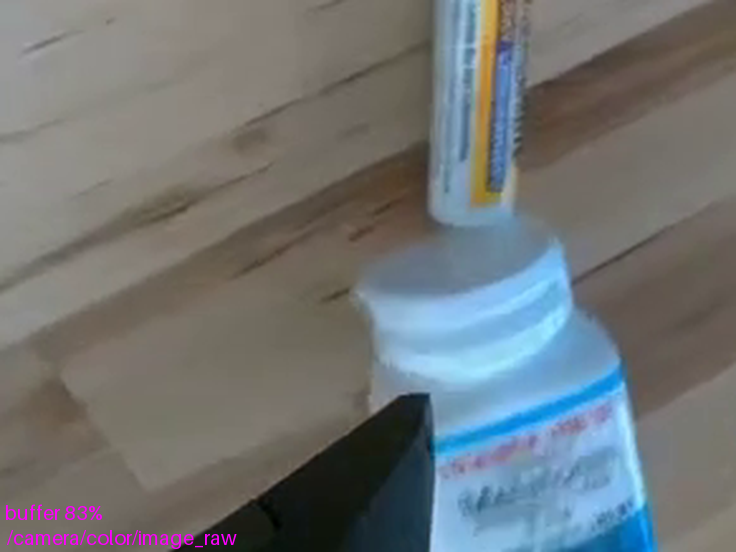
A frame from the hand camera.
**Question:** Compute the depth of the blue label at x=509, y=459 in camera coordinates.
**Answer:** about 14.8 centimeters

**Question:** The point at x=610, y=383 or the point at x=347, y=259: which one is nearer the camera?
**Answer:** the point at x=610, y=383

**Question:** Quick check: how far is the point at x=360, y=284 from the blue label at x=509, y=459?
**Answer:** about 4.5 centimeters

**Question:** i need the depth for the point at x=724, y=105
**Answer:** about 17.2 centimeters

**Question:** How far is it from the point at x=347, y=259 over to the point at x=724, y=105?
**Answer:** about 9.0 centimeters

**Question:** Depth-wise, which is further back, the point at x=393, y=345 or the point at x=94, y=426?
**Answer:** the point at x=94, y=426

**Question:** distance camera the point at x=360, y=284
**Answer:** about 16.4 centimeters

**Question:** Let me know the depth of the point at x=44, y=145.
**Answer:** about 16.3 centimeters

